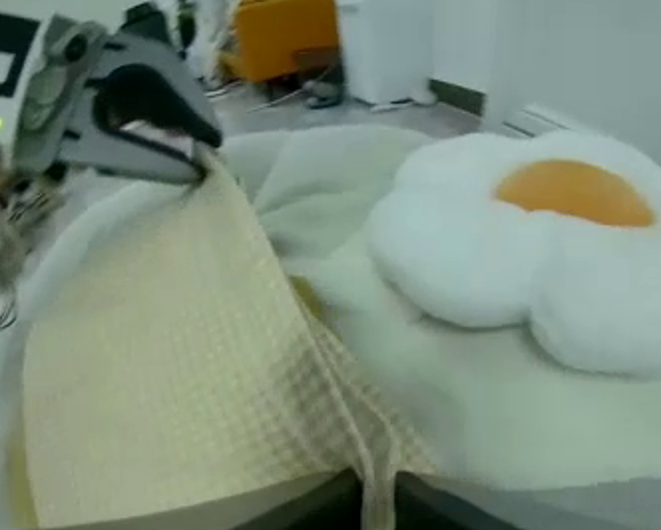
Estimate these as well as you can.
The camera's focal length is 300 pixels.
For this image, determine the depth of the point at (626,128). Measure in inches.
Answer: about 11.1in
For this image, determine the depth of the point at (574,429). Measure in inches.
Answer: about 5.0in
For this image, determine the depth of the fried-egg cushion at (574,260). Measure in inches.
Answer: about 5.5in
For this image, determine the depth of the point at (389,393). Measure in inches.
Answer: about 7.3in
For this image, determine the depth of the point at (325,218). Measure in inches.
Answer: about 14.0in
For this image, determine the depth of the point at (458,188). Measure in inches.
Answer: about 9.7in
